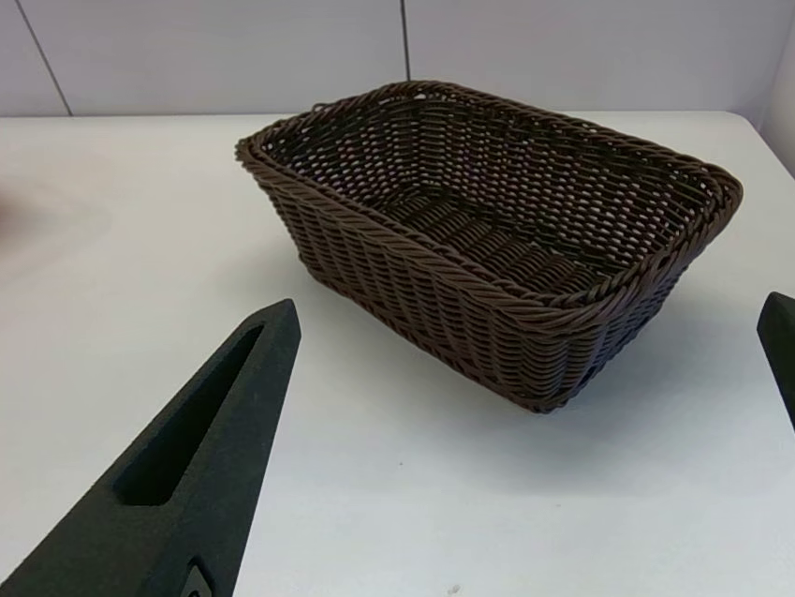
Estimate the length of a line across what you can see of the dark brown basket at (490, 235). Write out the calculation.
Physical span ≈ 21.2 cm
Opposite edges: (399, 334), (527, 105)
Span in pixels = sqrt((527 - 399)^2 + (334 - 105)^2) = 262 px
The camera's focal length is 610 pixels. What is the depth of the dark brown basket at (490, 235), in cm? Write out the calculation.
Distance from the camera = focal length * physical span / span in pixels = 610 * 21.2 / 262 = 49.4 cm
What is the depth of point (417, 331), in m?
0.435
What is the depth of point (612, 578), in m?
0.314
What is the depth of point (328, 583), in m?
0.315
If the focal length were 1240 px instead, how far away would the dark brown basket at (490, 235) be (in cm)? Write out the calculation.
Distance from the camera = focal length * physical span / span in pixels = 1240 * 21.2 / 262 = 100.3 cm
